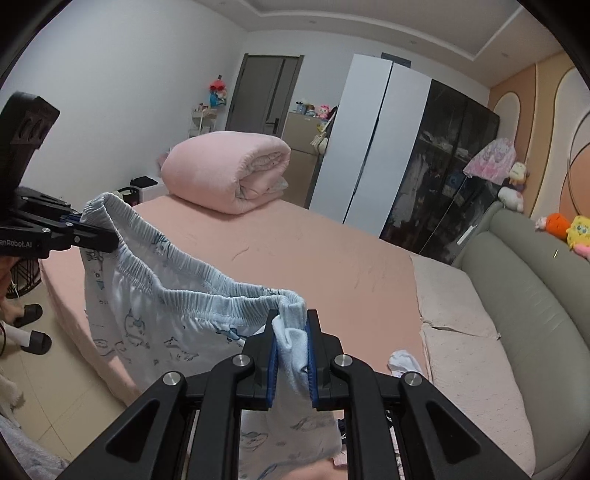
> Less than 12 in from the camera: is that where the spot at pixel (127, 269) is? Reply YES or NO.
YES
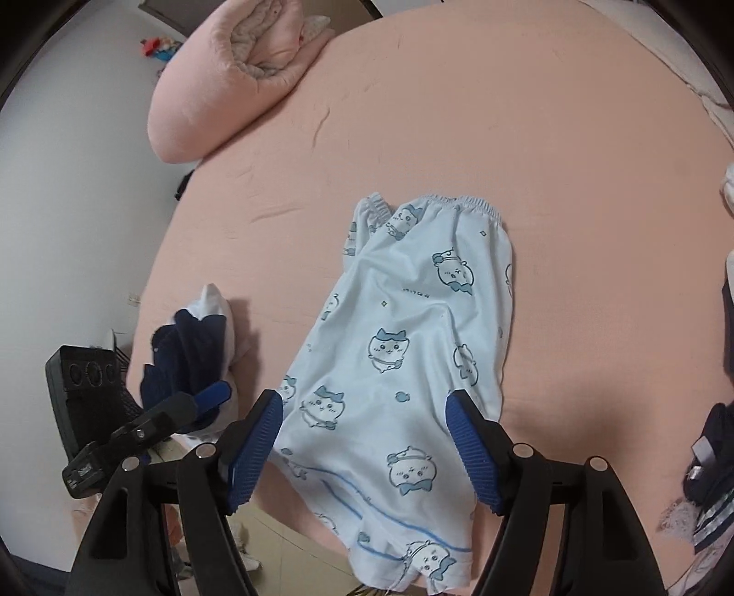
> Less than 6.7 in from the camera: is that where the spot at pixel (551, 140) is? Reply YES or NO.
NO
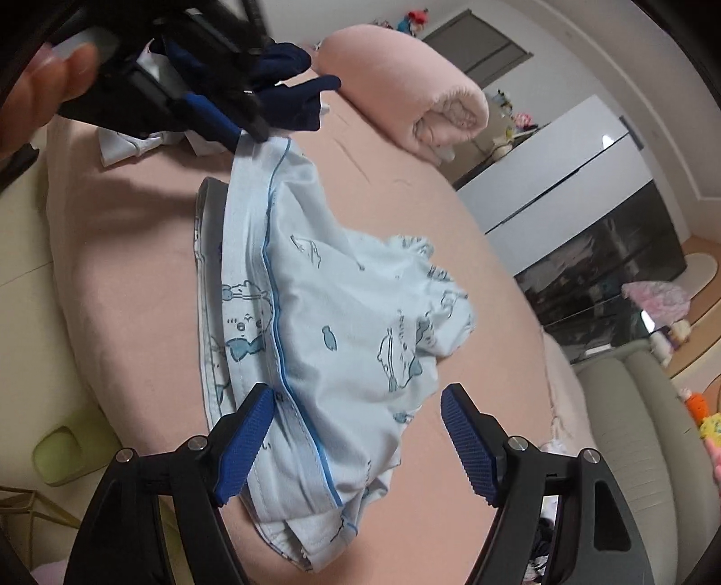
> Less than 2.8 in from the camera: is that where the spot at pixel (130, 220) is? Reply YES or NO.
NO
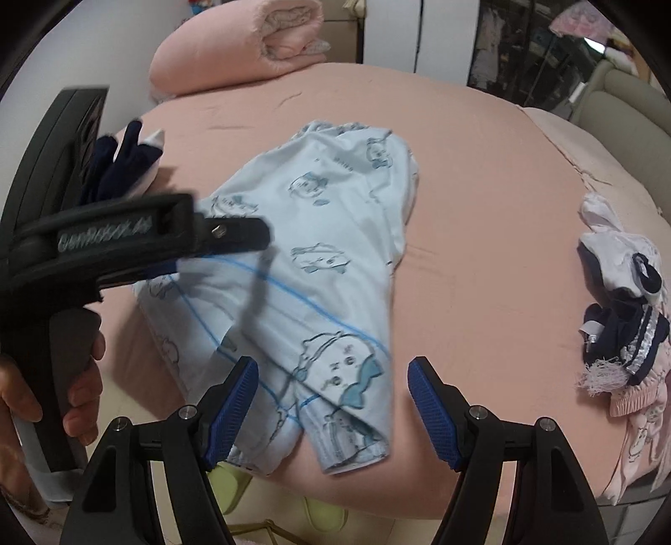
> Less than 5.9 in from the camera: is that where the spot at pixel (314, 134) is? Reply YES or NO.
NO
